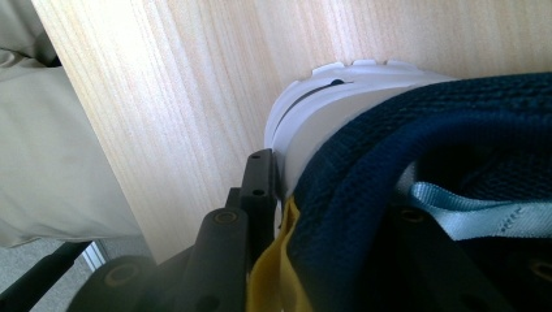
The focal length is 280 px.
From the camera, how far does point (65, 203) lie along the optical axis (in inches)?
10.11

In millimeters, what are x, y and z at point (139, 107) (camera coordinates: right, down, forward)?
(-72, -26, 149)

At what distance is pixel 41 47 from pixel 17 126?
5.18 inches

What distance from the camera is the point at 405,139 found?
6.9 centimetres

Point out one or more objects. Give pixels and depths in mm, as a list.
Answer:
- navy collar [404, 142]: 69 mm

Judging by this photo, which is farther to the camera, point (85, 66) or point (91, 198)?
point (91, 198)

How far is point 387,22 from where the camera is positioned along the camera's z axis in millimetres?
120

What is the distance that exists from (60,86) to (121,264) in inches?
11.40

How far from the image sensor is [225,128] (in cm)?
14.6

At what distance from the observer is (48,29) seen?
0.144m

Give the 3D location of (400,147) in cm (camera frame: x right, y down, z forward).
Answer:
(3.0, -0.2, 6.8)

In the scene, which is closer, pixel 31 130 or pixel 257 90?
pixel 257 90

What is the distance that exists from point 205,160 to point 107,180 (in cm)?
14.7

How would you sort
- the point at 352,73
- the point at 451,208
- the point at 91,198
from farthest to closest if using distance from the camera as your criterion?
the point at 91,198, the point at 352,73, the point at 451,208

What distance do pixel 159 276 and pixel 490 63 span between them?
145 mm

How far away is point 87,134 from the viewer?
0.830 feet

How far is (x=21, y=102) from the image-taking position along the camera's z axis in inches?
10.50

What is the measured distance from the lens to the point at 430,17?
11.7 centimetres
